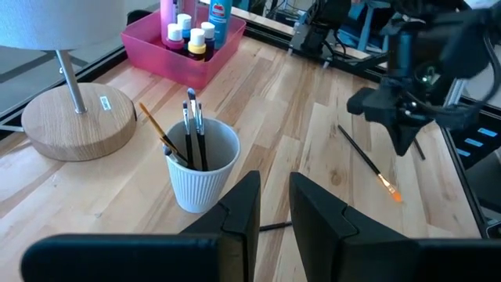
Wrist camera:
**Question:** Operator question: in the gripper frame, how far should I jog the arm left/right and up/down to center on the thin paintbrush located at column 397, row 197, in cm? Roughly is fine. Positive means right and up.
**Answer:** [24, -18]

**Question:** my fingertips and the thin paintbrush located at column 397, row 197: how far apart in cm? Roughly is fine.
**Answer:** 41

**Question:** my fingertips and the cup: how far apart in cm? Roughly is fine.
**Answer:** 18

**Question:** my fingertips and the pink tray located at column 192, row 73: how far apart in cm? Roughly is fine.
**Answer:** 43

